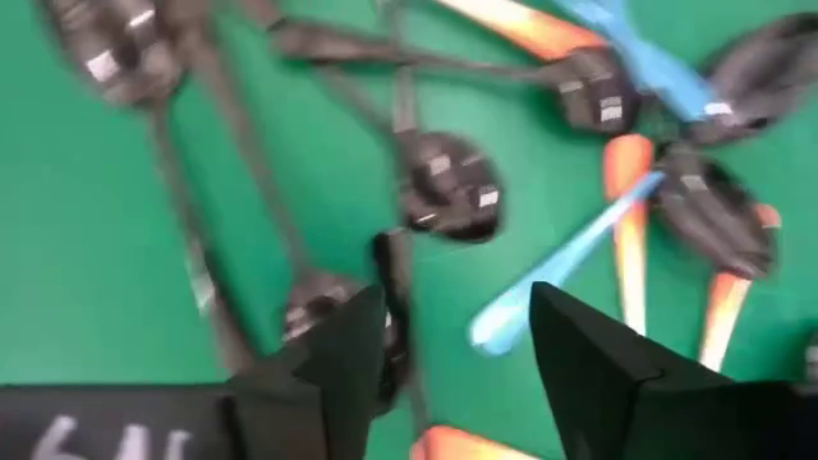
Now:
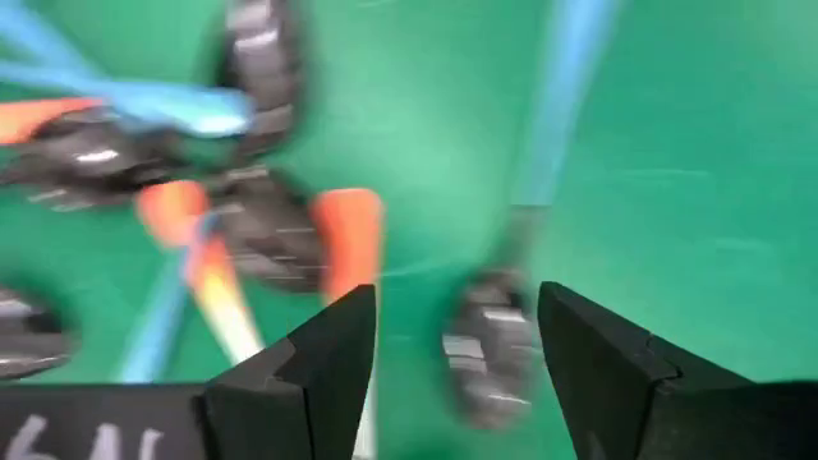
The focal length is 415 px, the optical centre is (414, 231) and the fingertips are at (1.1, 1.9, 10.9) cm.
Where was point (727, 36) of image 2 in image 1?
out of view
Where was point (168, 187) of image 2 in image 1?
[632, 139]
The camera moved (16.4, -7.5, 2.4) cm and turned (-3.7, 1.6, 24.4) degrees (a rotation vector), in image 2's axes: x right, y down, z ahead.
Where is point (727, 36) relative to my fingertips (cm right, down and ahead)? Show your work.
In image 1: out of view, so can't triangulate
Depth: about 20.6 cm
Right of the camera: about 15.8 cm
Down from the camera: about -9.8 cm
From the fingertips = (right, down, depth) - fingertips = (15.8, -9.8, 20.6) - (1.1, 1.9, 10.9) = (14.7, -11.7, 9.7) cm
Is that point where the fingertips would close? no
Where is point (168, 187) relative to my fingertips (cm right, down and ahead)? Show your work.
In image 1: (632, 139)
Lens distortion: small
Without the rotation = (632, 139) rotated by (3.7, -1.6, -24.4) degrees = (559, 32)
Parallax in x = 559 - 168 = 391 px
Pixels from centre = 559 - 414 = 145 px
Depth = (focal length * move right - pixels from centre * move ahead) / parallax = (415 * 16.4 - 145 * 2.4) / 391 = (6806 - 348) / 391 = 6458 / 391 = 16.5 cm
Right of the camera = (x - centre x) * depth / focal length = (168 - 414) * 16.5 / 415 = -9.8 cm
Down from the camera = (y - centre y) * depth / focal length = (187 - 231) * 16.5 / 415 = -1.7 cm
From the fingertips = (right, down, depth) - fingertips = (-9.8, -1.7, 16.5) - (1.1, 1.9, 10.9) = (-10.9, -3.6, 5.6) cm
Is that point where the fingertips would close? no
